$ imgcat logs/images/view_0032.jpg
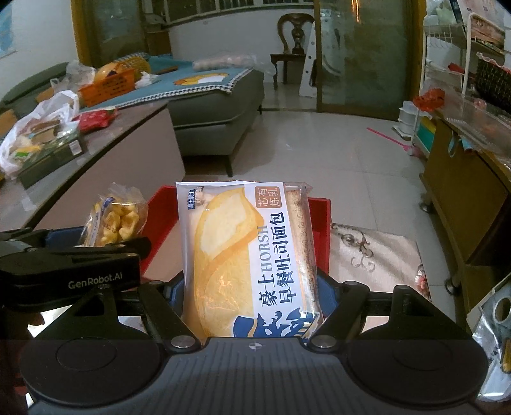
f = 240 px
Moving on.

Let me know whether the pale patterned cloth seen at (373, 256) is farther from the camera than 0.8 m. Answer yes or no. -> no
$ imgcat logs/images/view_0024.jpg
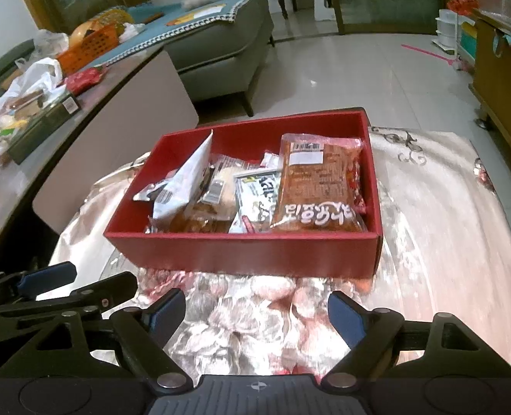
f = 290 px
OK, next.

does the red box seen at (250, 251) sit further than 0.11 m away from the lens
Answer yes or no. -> yes
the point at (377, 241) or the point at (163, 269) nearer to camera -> the point at (377, 241)
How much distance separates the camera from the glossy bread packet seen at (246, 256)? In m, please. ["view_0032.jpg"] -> 0.130 m
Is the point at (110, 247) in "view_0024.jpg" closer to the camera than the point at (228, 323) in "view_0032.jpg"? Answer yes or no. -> no
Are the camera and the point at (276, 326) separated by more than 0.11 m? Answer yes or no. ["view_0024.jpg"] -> yes
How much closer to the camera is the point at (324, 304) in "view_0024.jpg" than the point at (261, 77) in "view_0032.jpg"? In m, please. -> 1.012 m
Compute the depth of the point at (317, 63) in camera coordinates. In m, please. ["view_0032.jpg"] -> 1.422 m
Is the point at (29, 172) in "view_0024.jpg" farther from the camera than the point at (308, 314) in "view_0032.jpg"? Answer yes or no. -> yes
